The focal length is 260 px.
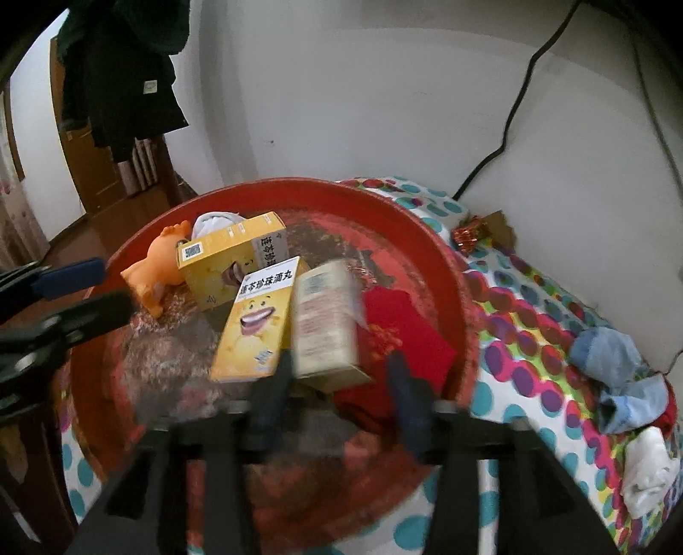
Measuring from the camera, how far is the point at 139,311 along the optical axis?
0.669 ft

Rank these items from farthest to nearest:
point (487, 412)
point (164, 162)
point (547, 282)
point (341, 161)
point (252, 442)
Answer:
point (164, 162) > point (341, 161) > point (547, 282) > point (487, 412) > point (252, 442)

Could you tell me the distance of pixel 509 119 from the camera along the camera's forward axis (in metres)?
0.192

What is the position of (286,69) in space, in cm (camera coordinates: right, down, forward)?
(-10.9, -42.4, 38.0)

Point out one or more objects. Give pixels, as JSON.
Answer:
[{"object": "yellow box", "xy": [256, 325]}, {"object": "red tray", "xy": [448, 273]}]

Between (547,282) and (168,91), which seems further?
(168,91)

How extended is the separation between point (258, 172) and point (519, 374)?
74.6 cm

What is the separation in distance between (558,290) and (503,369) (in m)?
0.152

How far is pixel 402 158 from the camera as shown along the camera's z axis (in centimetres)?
33.1

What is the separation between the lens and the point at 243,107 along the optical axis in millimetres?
561

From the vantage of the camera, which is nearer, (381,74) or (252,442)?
(252,442)

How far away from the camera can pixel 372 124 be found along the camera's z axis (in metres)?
0.333

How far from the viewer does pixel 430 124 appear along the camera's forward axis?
0.885 feet

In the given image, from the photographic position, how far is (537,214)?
0.224 metres

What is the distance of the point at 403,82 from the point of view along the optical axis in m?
0.256

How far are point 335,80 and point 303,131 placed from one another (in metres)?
0.145

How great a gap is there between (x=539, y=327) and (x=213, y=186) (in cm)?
121.5

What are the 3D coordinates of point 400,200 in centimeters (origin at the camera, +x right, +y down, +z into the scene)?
(7.5, -10.4, 31.2)
